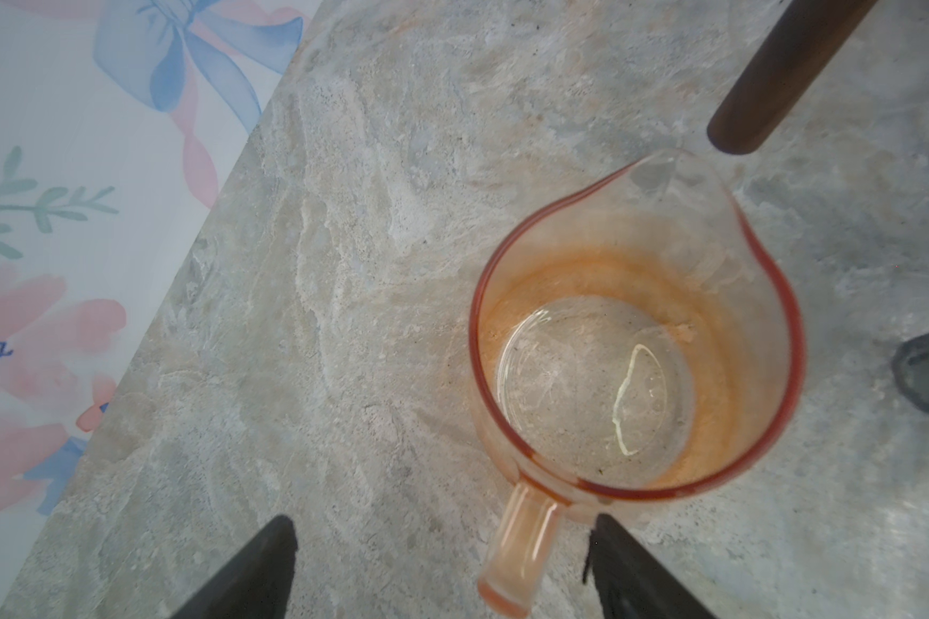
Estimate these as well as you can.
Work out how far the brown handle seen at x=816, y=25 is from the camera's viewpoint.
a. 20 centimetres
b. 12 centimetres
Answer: b
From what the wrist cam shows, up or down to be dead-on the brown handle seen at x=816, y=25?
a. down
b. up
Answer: b
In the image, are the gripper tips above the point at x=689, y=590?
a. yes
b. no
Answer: a
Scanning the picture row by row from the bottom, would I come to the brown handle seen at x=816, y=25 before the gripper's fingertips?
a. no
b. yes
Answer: a
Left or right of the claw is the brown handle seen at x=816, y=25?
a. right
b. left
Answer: a
